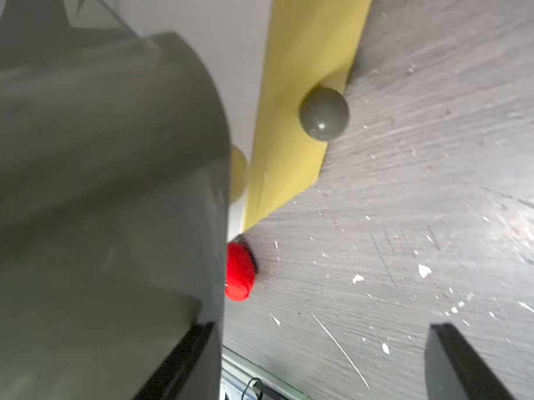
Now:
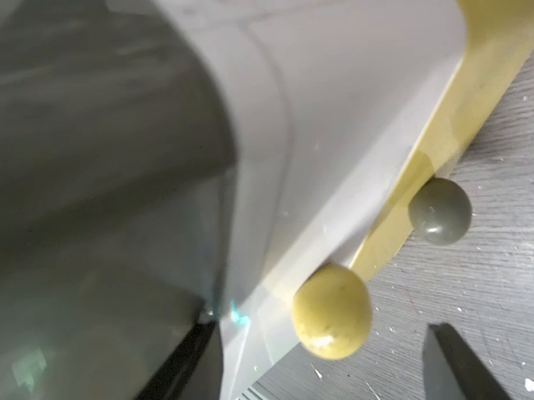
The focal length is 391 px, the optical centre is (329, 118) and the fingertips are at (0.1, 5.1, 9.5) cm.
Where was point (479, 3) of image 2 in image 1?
out of view
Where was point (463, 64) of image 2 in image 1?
out of view
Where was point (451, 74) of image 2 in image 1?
out of view
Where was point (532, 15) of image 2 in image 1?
out of view
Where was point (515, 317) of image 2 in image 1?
[405, 211]
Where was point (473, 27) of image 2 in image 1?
out of view
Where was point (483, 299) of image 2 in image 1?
[382, 203]
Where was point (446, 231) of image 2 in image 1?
[328, 127]
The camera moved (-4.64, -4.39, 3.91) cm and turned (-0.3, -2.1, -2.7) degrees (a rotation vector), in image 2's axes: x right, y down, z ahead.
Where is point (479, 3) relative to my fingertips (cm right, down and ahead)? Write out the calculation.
Match in image 1: out of view, so can't triangulate
Depth by eye ≈ 11.0 cm
Right of the camera ≈ 4.2 cm
Down from the camera ≈ -3.0 cm
Offset = (right, down, depth) - fingertips = (4.2, -3.0, 11.0) - (0.1, 5.1, 9.5) = (4.1, -8.1, 1.5) cm
Between the fingers? no
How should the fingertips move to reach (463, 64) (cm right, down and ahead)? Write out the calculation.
Match in image 1: out of view, so can't triangulate
Depth by eye ≈ 10.8 cm
Right of the camera = (x - centre x) · depth / focal length = (463 - 329) · 10.8 / 391 = 3.7 cm
Down from the camera = (y - centre y) · depth / focal length = (64 - 118) · 10.8 / 391 = -1.5 cm
Offset = (right, down, depth) - fingertips = (3.7, -1.5, 10.8) - (0.1, 5.1, 9.5) = (3.6, -6.6, 1.3) cm
Between the fingers? no
